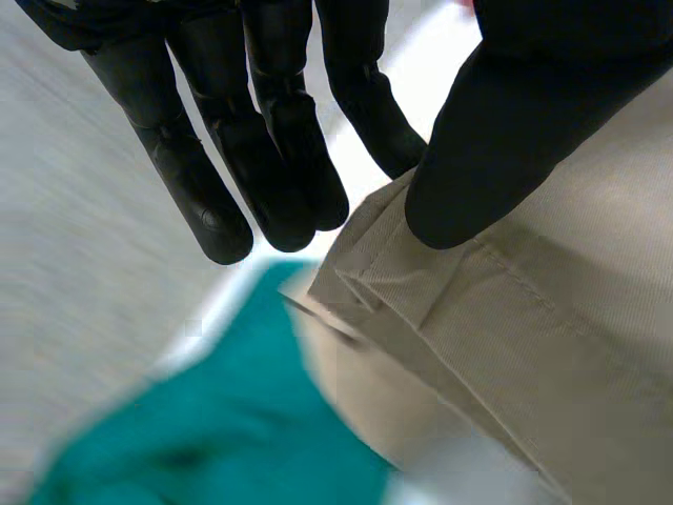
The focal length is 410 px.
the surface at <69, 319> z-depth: 61.8 centimeters
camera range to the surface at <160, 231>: 68.2 centimeters
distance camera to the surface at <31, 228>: 58.2 centimeters
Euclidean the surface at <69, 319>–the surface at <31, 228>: 14.3 centimeters
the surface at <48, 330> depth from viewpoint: 60.4 centimeters
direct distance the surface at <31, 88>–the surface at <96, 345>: 38.3 centimeters
